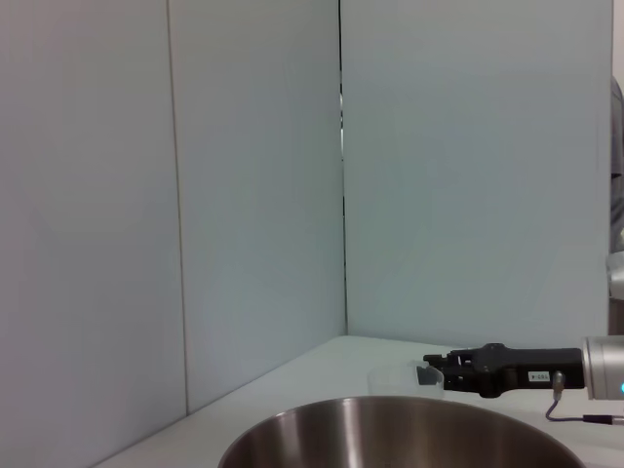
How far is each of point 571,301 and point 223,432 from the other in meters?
0.511

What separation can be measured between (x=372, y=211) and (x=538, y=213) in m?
0.251

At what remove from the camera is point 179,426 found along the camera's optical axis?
2.115ft

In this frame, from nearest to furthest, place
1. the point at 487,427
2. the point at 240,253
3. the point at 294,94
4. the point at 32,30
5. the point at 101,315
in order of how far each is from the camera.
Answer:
the point at 487,427, the point at 32,30, the point at 101,315, the point at 240,253, the point at 294,94

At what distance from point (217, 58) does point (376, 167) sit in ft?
1.152

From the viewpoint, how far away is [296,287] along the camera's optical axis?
86.9 cm

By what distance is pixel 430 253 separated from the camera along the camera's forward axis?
0.924 meters

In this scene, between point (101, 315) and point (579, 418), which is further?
point (579, 418)

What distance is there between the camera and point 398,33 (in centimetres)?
91.2

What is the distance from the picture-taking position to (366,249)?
979mm

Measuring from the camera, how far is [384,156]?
0.945 m

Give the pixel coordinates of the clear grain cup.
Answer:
(395, 378)

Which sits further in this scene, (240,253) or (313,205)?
(313,205)

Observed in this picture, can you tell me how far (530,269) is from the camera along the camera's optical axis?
0.852 meters

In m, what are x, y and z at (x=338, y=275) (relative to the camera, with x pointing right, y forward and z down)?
(0.055, 0.983, 0.065)

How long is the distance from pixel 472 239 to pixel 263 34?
1.376ft

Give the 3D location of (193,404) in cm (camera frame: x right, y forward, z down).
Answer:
(-12.7, 68.0, 19.2)

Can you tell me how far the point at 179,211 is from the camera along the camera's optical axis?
0.650 m
